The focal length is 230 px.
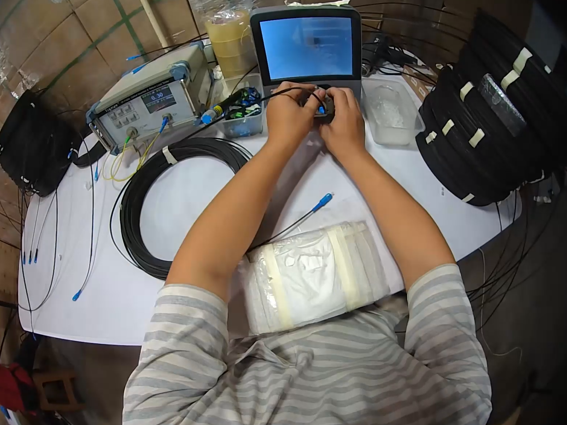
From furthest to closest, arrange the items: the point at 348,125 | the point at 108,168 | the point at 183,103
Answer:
the point at 108,168 → the point at 183,103 → the point at 348,125

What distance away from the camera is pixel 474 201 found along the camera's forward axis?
35.5 centimetres

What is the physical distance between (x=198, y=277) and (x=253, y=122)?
370 millimetres

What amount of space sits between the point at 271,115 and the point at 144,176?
30.9 cm

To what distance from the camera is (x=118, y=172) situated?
1.614ft

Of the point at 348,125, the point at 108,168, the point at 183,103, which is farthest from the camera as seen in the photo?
the point at 108,168

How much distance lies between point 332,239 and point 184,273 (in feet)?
0.728

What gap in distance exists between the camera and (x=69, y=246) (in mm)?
423

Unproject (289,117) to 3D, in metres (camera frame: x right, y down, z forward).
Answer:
(0.012, -0.152, 0.335)

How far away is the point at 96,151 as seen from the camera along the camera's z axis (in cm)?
49.7

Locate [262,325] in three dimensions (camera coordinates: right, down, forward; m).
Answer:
(-0.030, 0.175, 0.315)

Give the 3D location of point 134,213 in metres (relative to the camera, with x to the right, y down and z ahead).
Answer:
(-0.319, 0.001, 0.407)

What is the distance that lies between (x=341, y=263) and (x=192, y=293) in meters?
0.217

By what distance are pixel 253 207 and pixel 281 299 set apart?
142mm

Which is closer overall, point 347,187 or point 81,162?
point 347,187

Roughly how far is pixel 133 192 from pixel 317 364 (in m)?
0.482

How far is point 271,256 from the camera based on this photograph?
0.345 metres

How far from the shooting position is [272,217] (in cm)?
40.6

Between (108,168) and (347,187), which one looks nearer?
(347,187)

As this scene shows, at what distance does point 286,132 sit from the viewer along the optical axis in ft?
1.107

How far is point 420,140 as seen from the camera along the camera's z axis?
0.419 meters

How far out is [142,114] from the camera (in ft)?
1.317

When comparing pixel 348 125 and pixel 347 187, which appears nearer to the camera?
pixel 348 125
